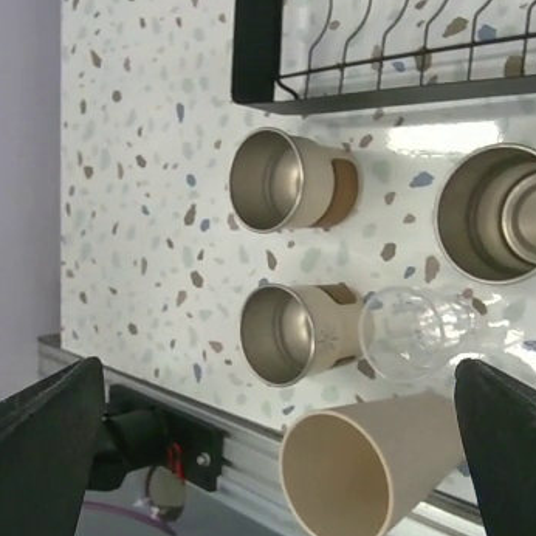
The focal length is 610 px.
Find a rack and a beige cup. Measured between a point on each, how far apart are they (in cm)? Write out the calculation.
Rack: pixel (366, 13), depth ≈ 47.6 cm
Beige cup: pixel (358, 465), depth ≈ 43.0 cm
Offset in the image plane ≈ 34.2 cm
Depth offset = 47.6 − 43.0 = 4.6 cm
Distance = √(offset in the image plane² + depth offset²) = √(34.2² + 4.6²) = 34.5 cm
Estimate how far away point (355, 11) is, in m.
0.48
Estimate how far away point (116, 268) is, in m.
0.74
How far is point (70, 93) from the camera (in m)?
0.78
